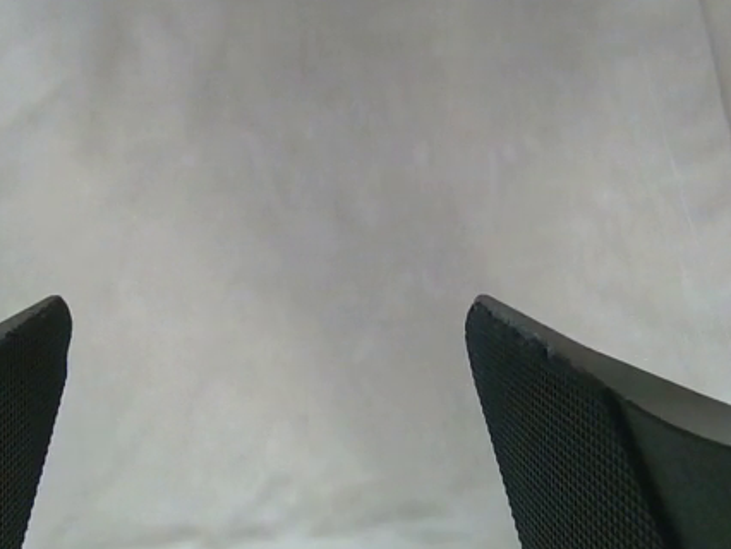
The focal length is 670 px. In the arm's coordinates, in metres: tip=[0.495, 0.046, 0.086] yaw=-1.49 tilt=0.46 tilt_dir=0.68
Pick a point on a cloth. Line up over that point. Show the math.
Cloth: at (282, 153)
Where the gripper would land: (329, 188)
Offset right in the picture ≈ -0.014 m
Offset up in the picture ≈ 0.010 m
Picture right, in the arm's axes = (cos(yaw), sin(yaw)) = (cos(-1.49), sin(-1.49)) = (0.081, -0.997)
Picture up, in the arm's axes = (-sin(yaw), cos(yaw)) = (0.997, 0.081)
Move = offset right * picture right + offset up * picture up = -0.014 * (0.081, -0.997) + 0.010 * (0.997, 0.081) = (0.009, 0.015) m
Goal = tip + move = (0.495, 0.046) + (0.009, 0.015) = (0.504, 0.061) m
Length of the move = sqrt(0.009^2 + 0.015^2) = 0.017 m
Lined up already (within 0.02 m)? 0.017 < 0.02, so yes
